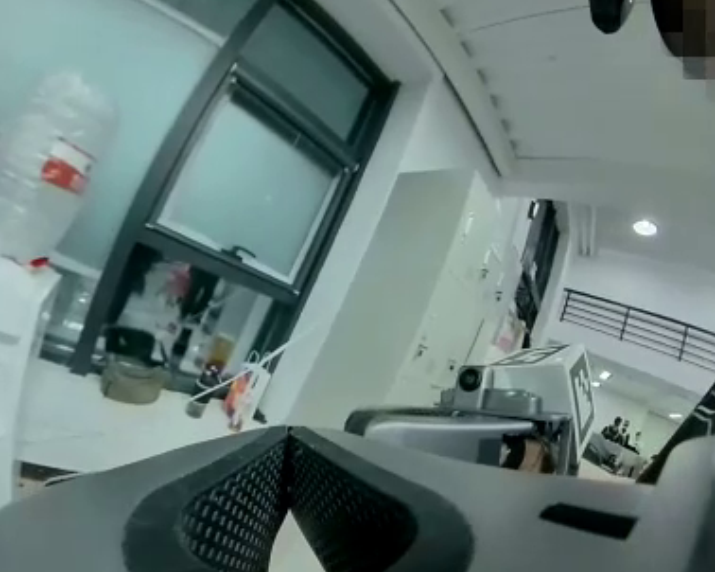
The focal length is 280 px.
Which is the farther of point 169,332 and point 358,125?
point 358,125

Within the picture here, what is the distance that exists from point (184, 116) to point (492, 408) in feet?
4.307

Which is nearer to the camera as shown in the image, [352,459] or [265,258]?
[352,459]

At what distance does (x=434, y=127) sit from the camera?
1.607 m

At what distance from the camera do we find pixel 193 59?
910mm

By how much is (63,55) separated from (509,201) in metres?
3.295

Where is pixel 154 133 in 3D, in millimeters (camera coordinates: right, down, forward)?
(-794, -639, 882)

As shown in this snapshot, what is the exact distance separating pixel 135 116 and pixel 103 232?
499 mm

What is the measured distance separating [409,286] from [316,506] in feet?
3.586

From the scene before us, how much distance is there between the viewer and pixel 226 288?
55.14 inches

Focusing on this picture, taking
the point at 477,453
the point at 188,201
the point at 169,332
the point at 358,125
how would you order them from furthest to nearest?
the point at 358,125 > the point at 169,332 > the point at 188,201 > the point at 477,453

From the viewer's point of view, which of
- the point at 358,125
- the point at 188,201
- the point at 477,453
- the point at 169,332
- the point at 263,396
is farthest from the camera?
the point at 358,125

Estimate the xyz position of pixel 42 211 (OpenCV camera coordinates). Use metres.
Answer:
(-0.658, -0.167, 0.365)

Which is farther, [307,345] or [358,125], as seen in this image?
[358,125]

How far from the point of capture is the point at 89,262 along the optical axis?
0.816 metres

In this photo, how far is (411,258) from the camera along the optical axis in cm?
119.8

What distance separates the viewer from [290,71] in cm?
130.1

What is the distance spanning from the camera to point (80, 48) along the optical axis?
571mm

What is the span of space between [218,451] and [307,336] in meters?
1.354

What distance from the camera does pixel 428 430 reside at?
124 millimetres

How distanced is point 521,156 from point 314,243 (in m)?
2.053

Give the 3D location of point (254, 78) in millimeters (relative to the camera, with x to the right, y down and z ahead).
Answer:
(-414, -938, 1049)

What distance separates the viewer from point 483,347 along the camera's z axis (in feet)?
5.159
